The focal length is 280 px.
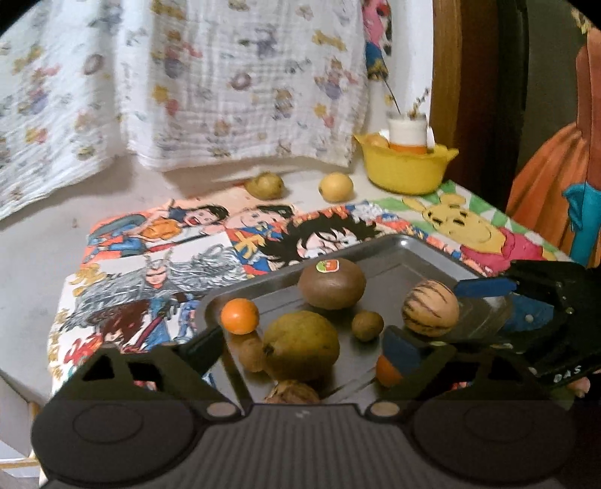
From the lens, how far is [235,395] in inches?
7.22

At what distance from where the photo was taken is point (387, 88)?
0.55 meters

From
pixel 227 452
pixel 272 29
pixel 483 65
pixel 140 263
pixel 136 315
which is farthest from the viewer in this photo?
pixel 483 65

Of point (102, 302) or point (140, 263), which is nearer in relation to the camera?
point (102, 302)

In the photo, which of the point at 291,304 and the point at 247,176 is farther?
the point at 247,176

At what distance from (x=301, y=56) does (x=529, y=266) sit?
1.603 ft

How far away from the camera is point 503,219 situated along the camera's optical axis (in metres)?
0.45

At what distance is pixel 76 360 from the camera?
191 mm

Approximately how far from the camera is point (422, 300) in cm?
22.1

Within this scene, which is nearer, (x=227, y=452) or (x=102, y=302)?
(x=227, y=452)

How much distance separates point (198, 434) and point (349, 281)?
0.716ft

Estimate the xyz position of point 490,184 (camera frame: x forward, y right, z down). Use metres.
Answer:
(0.677, 0.562, -0.229)

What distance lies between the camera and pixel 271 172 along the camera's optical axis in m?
0.54

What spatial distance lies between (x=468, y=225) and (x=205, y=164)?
47.6cm

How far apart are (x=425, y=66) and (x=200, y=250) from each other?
0.66 meters

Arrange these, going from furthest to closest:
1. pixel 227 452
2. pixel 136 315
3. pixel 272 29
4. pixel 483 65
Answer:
pixel 483 65 > pixel 272 29 > pixel 136 315 > pixel 227 452

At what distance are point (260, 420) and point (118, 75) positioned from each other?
501mm

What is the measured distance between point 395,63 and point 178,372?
2.381 feet

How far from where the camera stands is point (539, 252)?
1.183 feet

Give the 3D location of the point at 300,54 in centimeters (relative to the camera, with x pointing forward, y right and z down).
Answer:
(41.1, -0.5, -38.0)

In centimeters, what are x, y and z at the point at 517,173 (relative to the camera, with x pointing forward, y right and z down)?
(57.4, 59.5, -24.1)

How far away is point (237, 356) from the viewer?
22.9 cm

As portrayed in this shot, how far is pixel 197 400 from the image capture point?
61 mm
